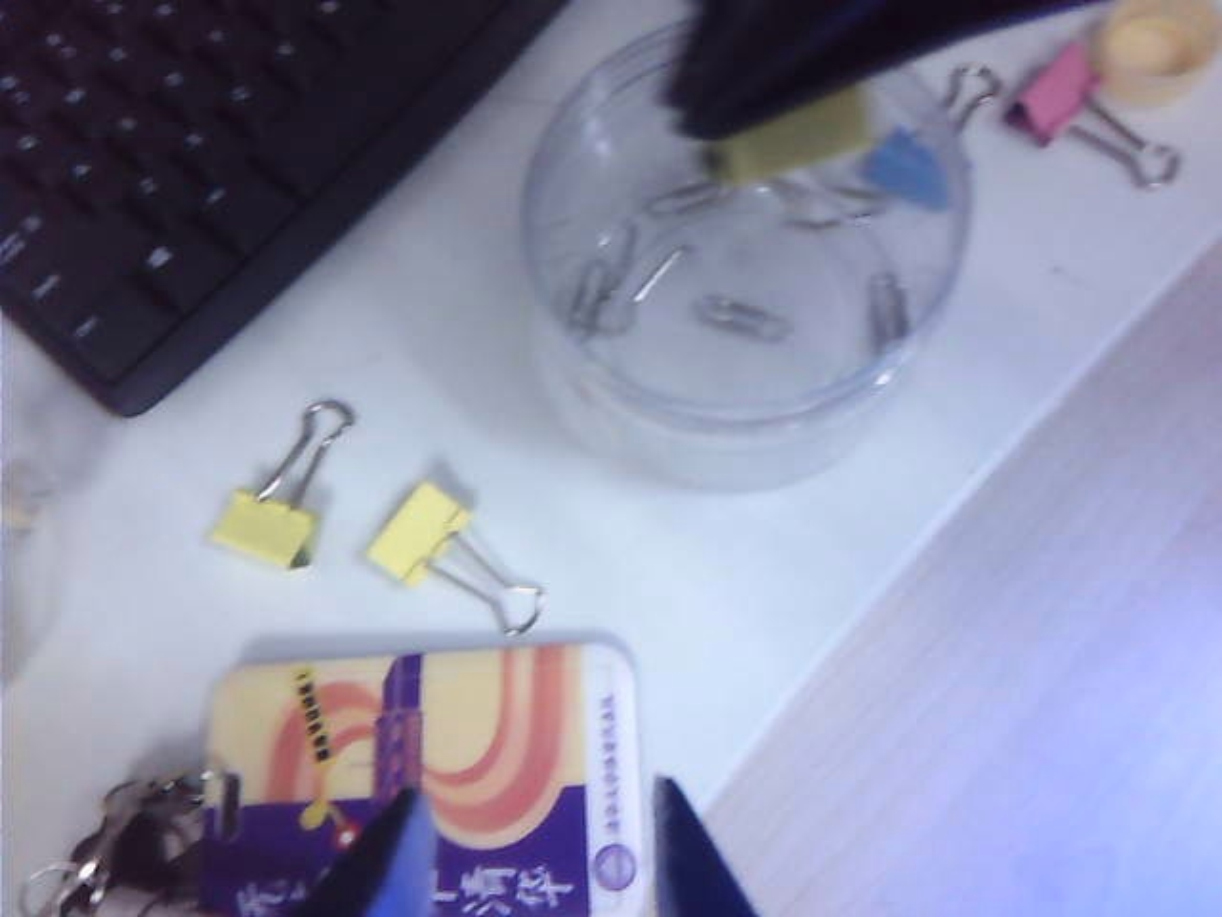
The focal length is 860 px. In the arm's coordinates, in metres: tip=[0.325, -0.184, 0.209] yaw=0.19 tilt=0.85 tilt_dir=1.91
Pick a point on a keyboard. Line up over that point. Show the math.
Keyboard: at (189, 151)
Where the gripper would land: (671, 783)
Error right in the picture: about -0.141 m
Error up in the picture: about 0.173 m
Picture right, in the arm's axes = (cos(yaw), sin(yaw)) = (cos(0.19), sin(0.19)) = (0.982, 0.189)
Picture up, in the arm's axes = (-sin(yaw), cos(yaw)) = (-0.189, 0.982)
Move = error right * picture right + error up * picture up = -0.141 * (0.982, 0.189) + 0.173 * (-0.189, 0.982) = (-0.171, 0.143) m
Goal = tip + move = (0.325, -0.184) + (-0.171, 0.143) = (0.154, -0.041) m
Length of the move = sqrt((-0.171)^2 + 0.143^2) = 0.223 m
Lined up already (within 0.02 m)? 0.223 >= 0.02, so no
